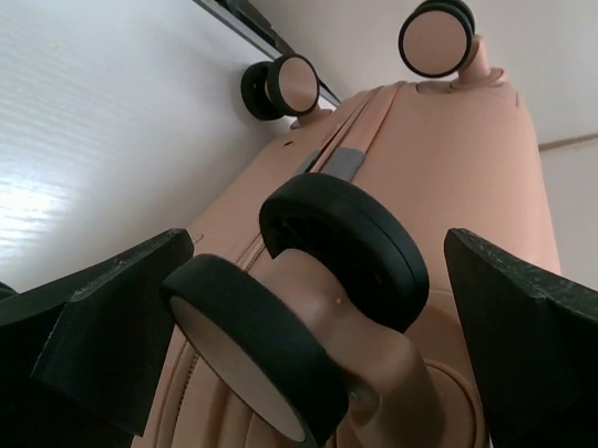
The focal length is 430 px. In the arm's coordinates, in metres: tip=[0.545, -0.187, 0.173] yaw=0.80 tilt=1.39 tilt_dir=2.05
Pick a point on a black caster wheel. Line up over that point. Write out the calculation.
Black caster wheel: pixel (303, 205)
Spot straight below the gripper: (51, 267)
Error right in the image ≈ -0.028 m, after correcting for the viewing angle (in raw pixels, the point is right of the landing spot)
Error up in the image ≈ 0.002 m
Image right, in the arm's axes = (cos(yaw), sin(yaw)) = (cos(0.80), sin(0.80)) = (0.697, 0.717)
Image up, in the arm's axes = (-sin(yaw), cos(yaw)) = (-0.717, 0.697)
Move = error right × image right + error up × image up = -0.028 × (0.697, 0.717) + 0.002 × (-0.717, 0.697) = (-0.021, -0.019) m
Goal = tip + move = (0.545, -0.187) + (-0.021, -0.019) = (0.524, -0.206) m
Length of the move = √((-0.021)² + (-0.019)²) = 0.028 m
Lined up before moving (within 0.02 m)? 0.028 ≥ 0.02, so no
